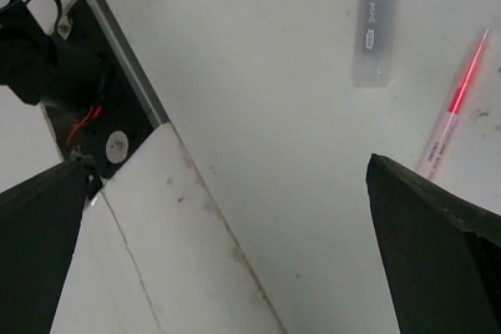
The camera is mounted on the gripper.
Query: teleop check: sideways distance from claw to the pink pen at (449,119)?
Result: Right by 0.123 meters
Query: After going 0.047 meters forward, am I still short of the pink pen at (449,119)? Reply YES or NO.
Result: YES
